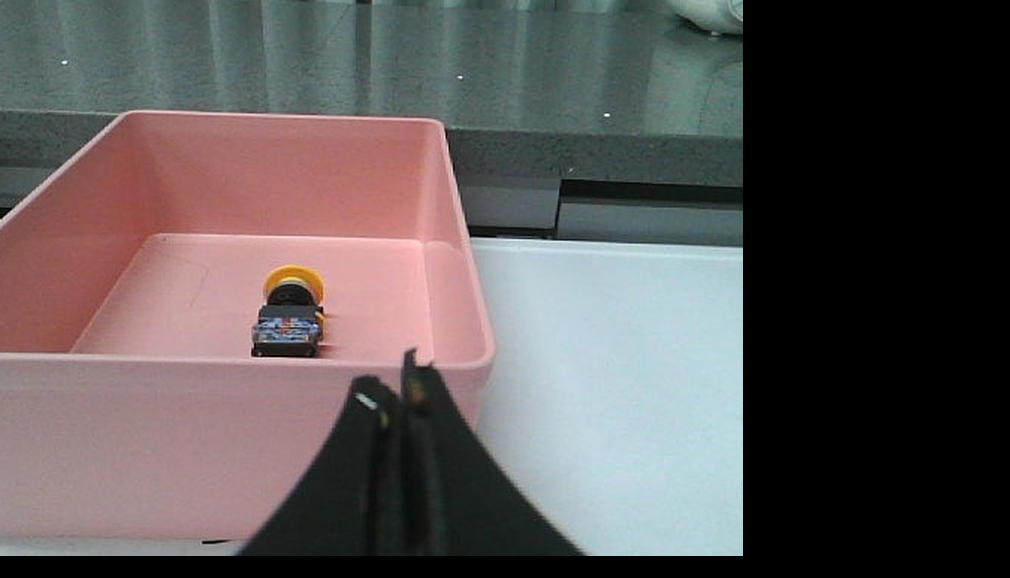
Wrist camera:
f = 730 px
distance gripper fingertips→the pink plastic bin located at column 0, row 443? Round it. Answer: approximately 0.24 meters
